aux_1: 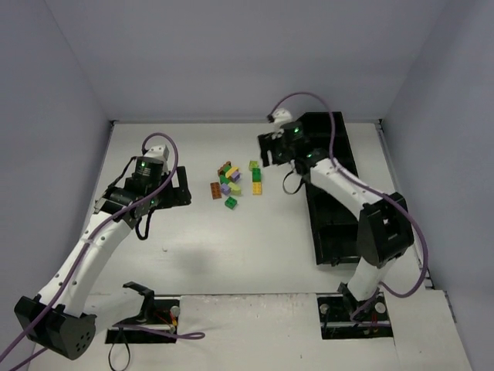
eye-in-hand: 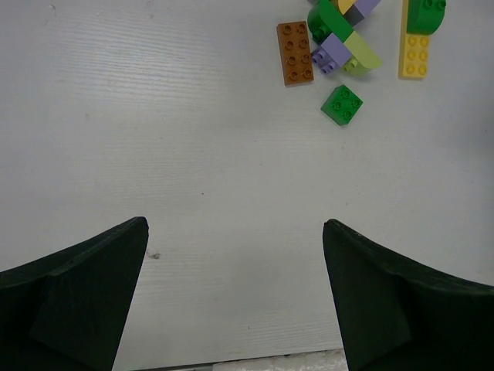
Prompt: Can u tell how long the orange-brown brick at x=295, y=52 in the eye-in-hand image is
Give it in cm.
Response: 6.4

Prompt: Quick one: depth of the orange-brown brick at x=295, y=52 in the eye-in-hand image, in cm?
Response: 32.4

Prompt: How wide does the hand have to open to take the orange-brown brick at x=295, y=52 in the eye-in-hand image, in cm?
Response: 3.3

